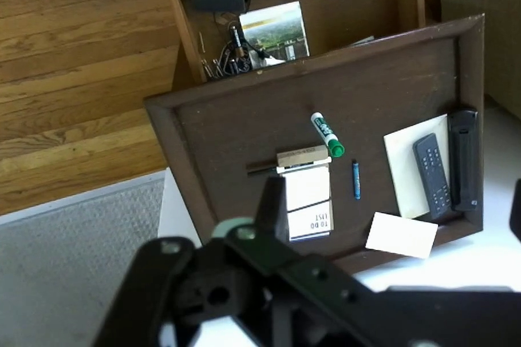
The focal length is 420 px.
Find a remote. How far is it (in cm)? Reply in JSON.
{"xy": [431, 173], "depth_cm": 71.8}
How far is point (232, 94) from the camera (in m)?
0.607
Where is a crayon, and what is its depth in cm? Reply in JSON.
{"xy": [355, 179], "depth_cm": 72.1}
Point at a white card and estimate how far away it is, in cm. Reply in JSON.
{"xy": [402, 235], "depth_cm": 79.1}
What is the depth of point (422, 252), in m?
0.806
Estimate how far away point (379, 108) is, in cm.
67.7
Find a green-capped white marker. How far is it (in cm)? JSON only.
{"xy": [327, 135], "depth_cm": 58.7}
